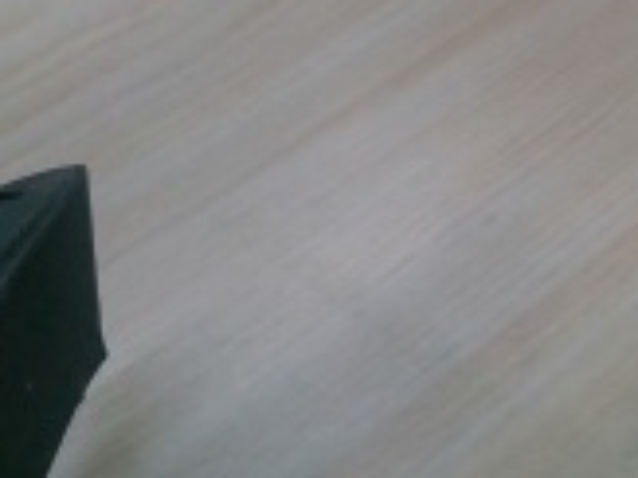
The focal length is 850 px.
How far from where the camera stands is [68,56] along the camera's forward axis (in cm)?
15.1

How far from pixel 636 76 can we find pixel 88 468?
120 mm

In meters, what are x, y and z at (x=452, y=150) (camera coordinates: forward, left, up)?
(0.150, -0.023, 0.016)

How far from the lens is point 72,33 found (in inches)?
6.03

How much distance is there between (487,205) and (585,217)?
17 millimetres

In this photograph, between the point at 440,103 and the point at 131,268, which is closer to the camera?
the point at 131,268

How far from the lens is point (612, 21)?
0.168 metres

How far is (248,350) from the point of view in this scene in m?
0.130

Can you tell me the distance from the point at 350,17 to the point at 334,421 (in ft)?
0.254

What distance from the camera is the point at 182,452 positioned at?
123mm

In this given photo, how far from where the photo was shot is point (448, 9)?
165 mm

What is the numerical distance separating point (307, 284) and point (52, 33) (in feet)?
0.220

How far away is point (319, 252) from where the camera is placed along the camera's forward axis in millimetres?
139

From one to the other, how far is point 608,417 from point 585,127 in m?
0.053

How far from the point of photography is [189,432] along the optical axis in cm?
12.4

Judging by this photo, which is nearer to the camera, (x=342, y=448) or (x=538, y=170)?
(x=342, y=448)

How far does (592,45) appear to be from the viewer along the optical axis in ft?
0.541

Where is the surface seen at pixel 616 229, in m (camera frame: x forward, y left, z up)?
(0.147, -0.051, 0.002)

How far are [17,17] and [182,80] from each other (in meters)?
0.034

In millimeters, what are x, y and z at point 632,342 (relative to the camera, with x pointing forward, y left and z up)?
(138, -50, -16)
